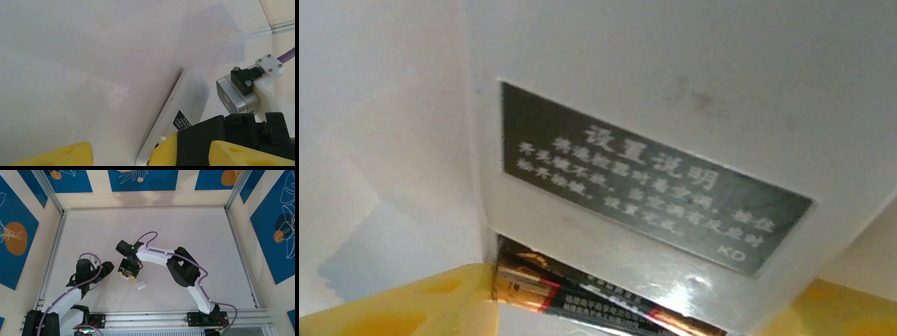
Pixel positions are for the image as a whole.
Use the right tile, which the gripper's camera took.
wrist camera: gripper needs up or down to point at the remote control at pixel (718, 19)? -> up
